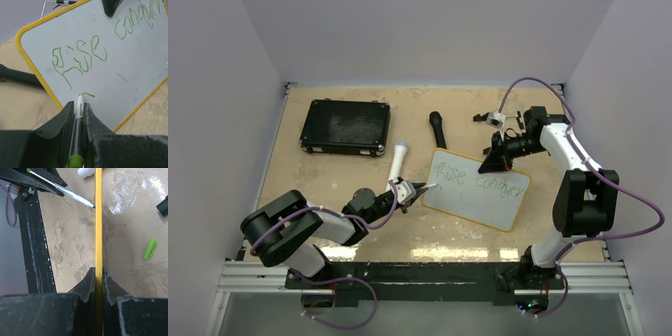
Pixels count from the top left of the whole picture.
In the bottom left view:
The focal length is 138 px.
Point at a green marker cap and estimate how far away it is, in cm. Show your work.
Pixel: (149, 248)
Edge pixels: (145, 259), (154, 238)
Span in pixels = √((154 - 145)² + (259 - 238)²) = 23 px
Actual span ≈ 4.1 cm
Distance from the camera = focal length · actual span / span in pixels = 138 · 4.1 / 23 = 24.6 cm
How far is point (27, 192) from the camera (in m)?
0.485
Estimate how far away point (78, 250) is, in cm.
35.3
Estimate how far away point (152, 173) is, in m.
0.276
